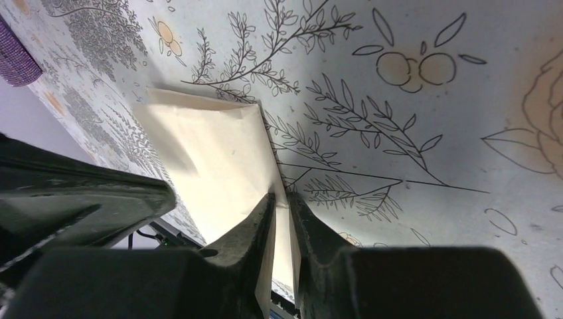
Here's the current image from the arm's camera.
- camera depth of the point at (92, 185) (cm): 13.6
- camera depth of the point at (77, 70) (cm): 25.7
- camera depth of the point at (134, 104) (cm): 21.6
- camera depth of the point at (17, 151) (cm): 13.1
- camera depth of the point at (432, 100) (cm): 7.3
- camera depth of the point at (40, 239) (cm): 13.4
